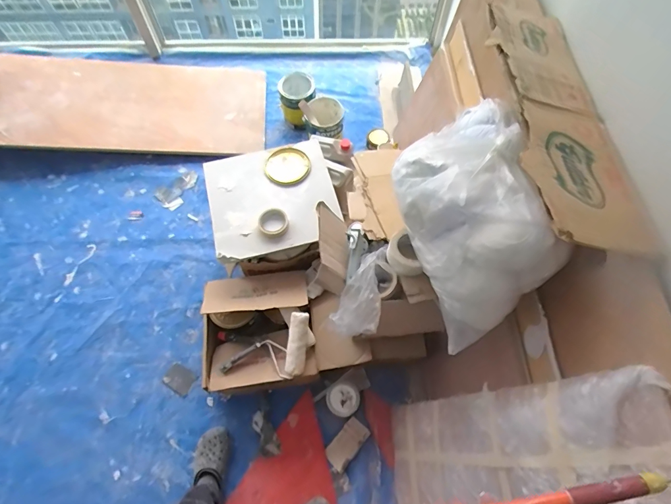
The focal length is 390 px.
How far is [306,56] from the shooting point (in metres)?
2.153

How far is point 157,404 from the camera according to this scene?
134.8 centimetres

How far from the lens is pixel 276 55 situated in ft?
6.742

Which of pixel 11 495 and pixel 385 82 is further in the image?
pixel 385 82

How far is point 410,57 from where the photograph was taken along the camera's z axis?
209.0cm

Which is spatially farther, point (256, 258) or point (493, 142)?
point (256, 258)

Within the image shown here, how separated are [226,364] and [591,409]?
946 millimetres

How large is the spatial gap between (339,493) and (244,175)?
3.569 ft

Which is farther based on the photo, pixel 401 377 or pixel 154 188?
pixel 154 188

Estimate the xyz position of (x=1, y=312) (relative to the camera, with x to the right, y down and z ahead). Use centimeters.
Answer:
(-129.2, 23.3, 149.5)

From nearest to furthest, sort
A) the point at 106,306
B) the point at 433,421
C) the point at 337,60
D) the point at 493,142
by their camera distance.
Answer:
the point at 493,142, the point at 433,421, the point at 106,306, the point at 337,60

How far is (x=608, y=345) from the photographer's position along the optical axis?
0.809 m

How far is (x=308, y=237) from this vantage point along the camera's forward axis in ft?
3.997

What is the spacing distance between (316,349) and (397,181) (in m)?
0.611

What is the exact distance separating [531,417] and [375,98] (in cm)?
177.0

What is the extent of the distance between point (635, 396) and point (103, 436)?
150.5 cm

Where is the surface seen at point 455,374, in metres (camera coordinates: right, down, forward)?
(0.378, 0.386, 1.220)

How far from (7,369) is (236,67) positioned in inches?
63.92

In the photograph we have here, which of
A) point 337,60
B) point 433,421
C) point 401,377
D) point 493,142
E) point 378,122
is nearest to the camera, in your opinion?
point 493,142

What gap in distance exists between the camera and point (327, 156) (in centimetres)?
147.3

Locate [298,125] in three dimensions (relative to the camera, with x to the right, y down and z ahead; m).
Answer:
(-0.177, -0.613, 1.866)

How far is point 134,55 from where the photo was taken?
2141mm

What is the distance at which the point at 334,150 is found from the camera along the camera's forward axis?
1532mm
